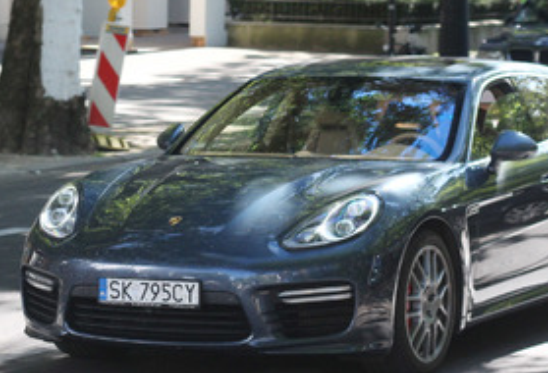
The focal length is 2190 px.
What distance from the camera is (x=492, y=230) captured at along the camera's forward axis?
34.4 ft

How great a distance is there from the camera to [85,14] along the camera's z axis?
35.3m

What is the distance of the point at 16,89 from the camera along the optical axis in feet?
66.1

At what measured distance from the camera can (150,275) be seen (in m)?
9.44

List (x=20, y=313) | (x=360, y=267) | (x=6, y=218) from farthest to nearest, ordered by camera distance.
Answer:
1. (x=6, y=218)
2. (x=20, y=313)
3. (x=360, y=267)

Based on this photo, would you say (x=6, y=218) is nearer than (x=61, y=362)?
No

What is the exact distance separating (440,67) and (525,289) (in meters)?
1.30

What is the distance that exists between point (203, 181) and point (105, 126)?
11.2 m

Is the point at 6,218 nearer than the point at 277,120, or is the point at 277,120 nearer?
the point at 277,120

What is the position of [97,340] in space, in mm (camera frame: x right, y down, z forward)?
(-780, 680, 9636)

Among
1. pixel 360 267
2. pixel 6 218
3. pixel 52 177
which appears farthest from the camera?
pixel 52 177

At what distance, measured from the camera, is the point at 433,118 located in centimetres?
1077

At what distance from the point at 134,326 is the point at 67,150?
1075cm

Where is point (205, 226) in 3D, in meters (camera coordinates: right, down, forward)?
(-0.30, 0.18, 9.63)

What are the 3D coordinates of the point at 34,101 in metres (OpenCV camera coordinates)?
(-2.20, -0.78, 20.03)

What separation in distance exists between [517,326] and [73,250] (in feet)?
9.25

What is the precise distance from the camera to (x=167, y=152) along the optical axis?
1110 centimetres

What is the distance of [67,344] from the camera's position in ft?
32.5

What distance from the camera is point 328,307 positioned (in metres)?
9.48

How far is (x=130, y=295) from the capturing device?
947 cm

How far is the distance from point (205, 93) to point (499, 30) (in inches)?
149

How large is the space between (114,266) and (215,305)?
0.49 metres
